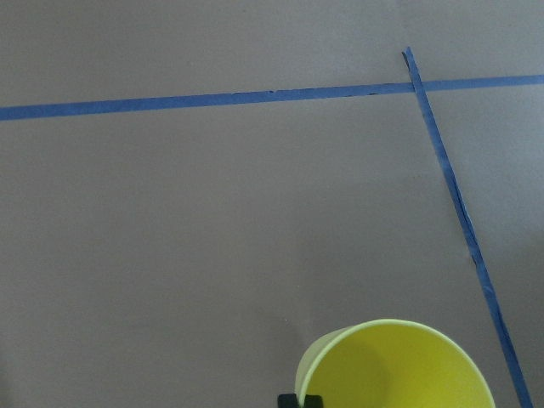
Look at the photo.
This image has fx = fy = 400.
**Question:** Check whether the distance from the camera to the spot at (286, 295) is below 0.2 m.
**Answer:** No.

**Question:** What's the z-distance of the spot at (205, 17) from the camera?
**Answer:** 0.320 m.

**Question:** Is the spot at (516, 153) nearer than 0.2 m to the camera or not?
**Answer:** No.

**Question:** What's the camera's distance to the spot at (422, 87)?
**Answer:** 0.350 m.

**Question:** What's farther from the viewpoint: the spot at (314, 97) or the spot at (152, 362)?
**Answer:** The spot at (314, 97).

